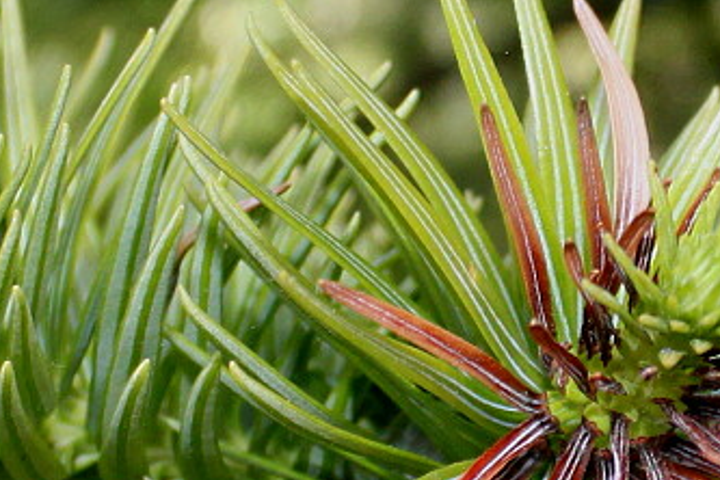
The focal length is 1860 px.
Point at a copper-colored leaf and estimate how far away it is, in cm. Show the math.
Position in the image: (433, 342)
Opposite edges: (321, 280), (537, 398)
Span in pixels = sqrt((537 - 321)^2 + (398 - 280)^2) = 246 px
True span: about 2.1 cm
Depth = focal length * true span / span in pixels = 1860 * 2.1 / 246 = 15.9 cm
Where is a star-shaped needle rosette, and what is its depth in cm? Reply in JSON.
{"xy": [667, 411], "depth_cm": 15.9}
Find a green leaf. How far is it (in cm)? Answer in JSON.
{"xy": [545, 135], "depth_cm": 16.3}
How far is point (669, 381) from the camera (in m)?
0.157
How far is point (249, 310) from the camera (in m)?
0.186
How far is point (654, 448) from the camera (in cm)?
16.2
